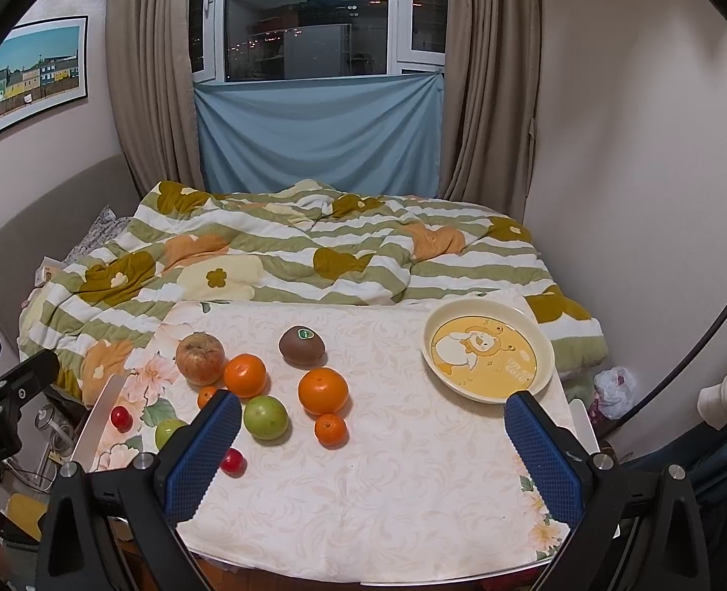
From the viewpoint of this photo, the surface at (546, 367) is 37.2 cm away.
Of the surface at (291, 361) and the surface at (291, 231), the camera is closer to the surface at (291, 361).
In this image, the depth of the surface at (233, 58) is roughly 118.6 cm.
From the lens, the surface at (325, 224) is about 119.8 cm away.
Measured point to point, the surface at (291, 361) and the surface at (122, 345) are 64.3 cm apart.
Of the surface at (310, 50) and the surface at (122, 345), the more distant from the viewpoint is the surface at (310, 50).
